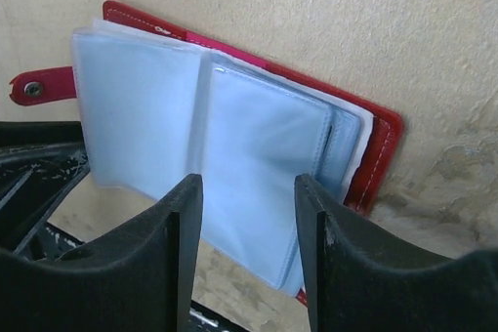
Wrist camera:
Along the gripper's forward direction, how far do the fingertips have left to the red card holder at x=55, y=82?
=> About 70 mm.
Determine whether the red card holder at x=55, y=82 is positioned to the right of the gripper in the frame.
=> No.
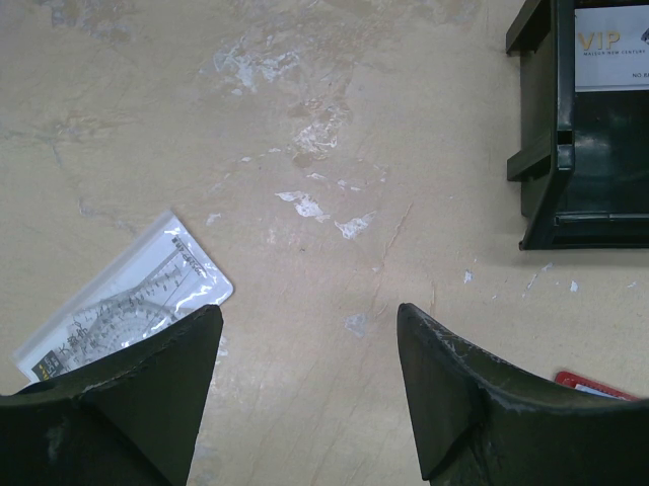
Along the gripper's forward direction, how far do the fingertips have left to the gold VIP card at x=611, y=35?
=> About 200 mm.
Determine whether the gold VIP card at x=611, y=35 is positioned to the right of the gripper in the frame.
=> Yes.
